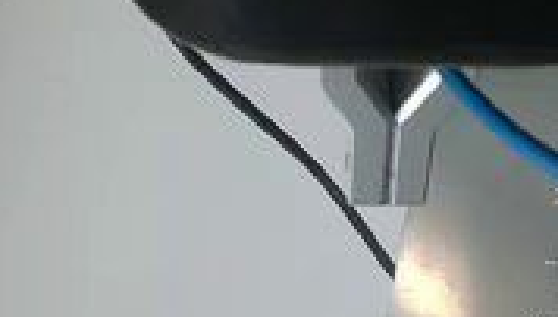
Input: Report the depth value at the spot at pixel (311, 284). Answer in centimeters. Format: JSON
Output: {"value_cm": 107}
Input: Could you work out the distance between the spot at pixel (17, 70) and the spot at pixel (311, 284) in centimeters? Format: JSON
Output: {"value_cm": 52}
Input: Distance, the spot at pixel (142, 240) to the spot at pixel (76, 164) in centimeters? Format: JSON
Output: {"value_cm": 14}
